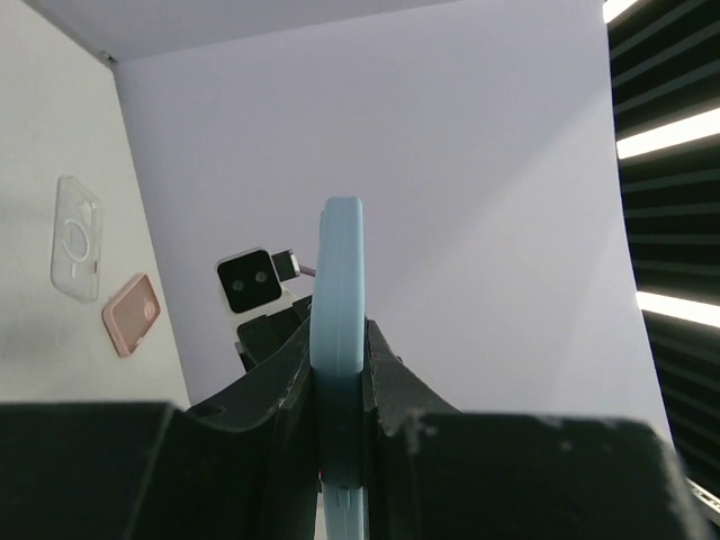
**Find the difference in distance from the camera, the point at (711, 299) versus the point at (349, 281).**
202.1 centimeters

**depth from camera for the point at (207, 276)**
83.7 centimeters

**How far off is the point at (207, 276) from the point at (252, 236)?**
11.4 centimeters

